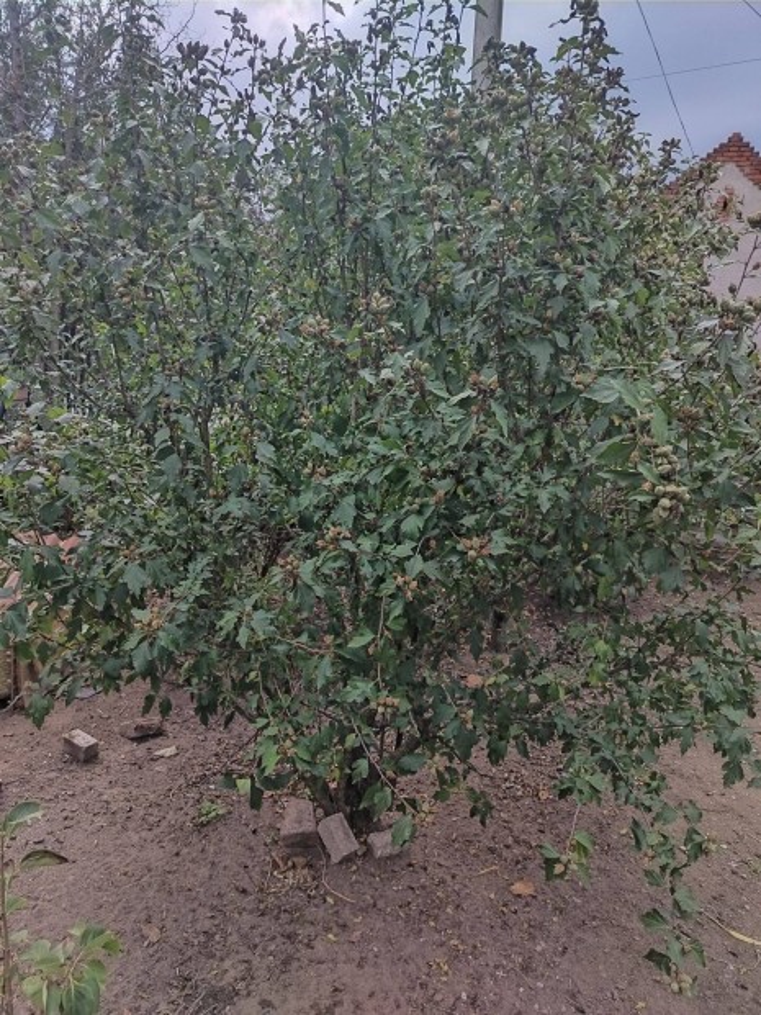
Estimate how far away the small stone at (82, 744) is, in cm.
302.1
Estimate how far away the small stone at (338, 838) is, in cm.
237.8
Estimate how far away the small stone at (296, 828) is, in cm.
245.3
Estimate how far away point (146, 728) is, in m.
3.225
